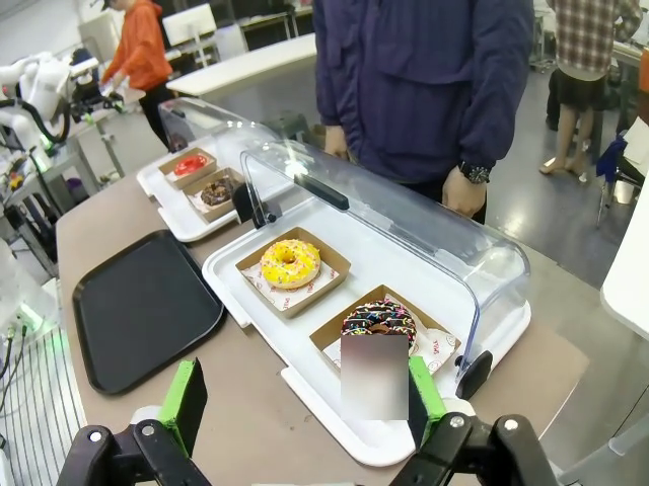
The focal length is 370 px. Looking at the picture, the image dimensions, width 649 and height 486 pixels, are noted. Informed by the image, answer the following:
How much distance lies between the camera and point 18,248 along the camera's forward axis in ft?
7.172

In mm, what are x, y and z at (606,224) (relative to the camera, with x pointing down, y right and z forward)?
(-151, 1627, 1670)

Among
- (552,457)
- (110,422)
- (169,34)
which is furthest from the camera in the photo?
(169,34)

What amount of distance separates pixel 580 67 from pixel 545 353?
1957 millimetres

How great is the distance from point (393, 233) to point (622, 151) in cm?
191.0

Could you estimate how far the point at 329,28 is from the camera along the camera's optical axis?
0.671m

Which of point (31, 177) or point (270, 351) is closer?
point (270, 351)

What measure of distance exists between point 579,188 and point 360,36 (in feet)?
6.665

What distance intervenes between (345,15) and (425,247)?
1.840ft

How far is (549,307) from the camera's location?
135.8 centimetres

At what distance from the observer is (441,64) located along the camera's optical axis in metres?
0.573

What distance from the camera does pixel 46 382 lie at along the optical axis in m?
0.668

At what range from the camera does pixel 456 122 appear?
65.5cm

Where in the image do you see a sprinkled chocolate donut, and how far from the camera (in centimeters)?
[377,317], 45.1 centimeters

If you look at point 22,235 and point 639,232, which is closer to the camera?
point 639,232

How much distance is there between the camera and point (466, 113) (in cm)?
61.6

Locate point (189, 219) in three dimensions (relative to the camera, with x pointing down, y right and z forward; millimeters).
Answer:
(-68, -294, 756)

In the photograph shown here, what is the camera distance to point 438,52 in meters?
0.561
